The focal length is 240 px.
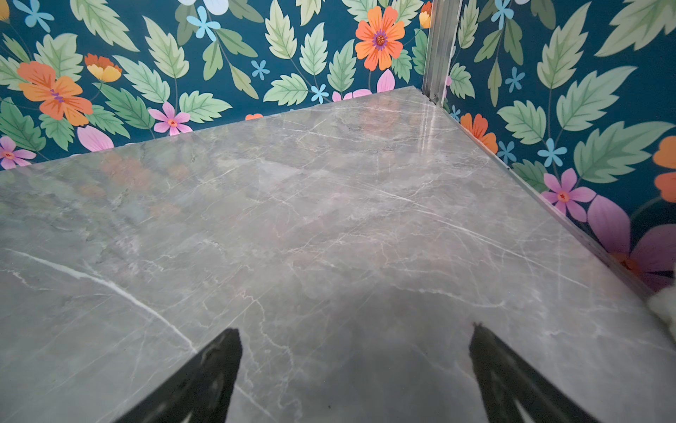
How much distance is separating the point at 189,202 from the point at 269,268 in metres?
0.14

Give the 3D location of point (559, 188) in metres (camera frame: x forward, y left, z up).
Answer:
(0.284, -0.257, 0.021)

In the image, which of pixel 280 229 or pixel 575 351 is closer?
pixel 575 351

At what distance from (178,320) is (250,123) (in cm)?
29.8

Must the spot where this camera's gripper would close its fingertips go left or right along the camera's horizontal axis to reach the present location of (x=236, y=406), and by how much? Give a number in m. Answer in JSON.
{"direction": "left", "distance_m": 0.069}

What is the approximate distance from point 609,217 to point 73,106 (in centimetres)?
67.0

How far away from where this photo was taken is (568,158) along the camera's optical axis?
0.27 metres

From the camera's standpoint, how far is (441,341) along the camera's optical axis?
0.545ft

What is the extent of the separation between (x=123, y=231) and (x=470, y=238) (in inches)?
14.11

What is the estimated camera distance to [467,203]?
0.25 metres

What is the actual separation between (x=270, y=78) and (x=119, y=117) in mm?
228

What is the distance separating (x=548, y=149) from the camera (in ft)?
0.94

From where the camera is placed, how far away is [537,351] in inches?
6.22

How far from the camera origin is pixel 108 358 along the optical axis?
0.569 feet

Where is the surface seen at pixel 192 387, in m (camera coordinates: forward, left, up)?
(0.077, 0.050, -0.055)

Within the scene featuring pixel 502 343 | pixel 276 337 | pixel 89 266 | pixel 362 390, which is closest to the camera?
pixel 502 343

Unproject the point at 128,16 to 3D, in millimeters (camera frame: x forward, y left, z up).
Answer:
(294, 270, 221)

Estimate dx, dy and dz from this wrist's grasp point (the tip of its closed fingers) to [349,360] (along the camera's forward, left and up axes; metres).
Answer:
(0.066, -0.002, -0.046)

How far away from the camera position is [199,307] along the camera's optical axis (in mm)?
194

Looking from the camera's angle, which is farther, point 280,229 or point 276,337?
point 280,229

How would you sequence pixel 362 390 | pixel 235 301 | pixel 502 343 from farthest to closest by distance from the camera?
pixel 235 301
pixel 362 390
pixel 502 343

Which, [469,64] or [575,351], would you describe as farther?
[469,64]

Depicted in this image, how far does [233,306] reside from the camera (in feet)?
0.63

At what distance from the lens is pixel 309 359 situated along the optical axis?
0.16 metres

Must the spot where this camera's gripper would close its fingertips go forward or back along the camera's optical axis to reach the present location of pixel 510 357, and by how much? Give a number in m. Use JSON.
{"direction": "back", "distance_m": 0.022}

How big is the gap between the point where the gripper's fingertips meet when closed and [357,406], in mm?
81

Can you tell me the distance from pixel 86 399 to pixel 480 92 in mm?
516
